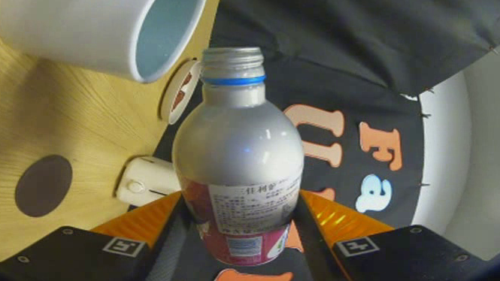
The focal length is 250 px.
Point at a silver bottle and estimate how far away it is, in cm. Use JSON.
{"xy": [237, 145], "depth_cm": 9.7}
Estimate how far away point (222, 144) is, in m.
0.098
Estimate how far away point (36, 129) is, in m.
0.178
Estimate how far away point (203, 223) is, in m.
0.118
